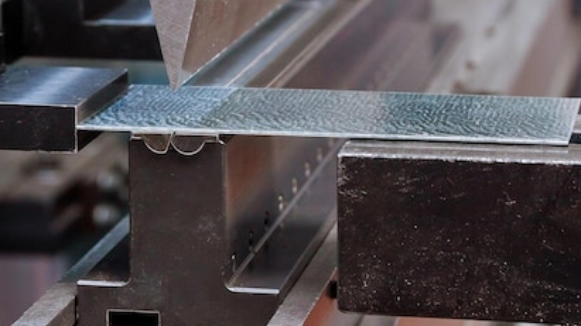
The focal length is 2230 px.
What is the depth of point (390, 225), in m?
1.02
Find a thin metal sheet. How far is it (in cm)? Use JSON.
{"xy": [338, 115], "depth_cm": 106.4}
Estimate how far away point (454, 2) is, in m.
1.77
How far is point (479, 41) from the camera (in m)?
1.63
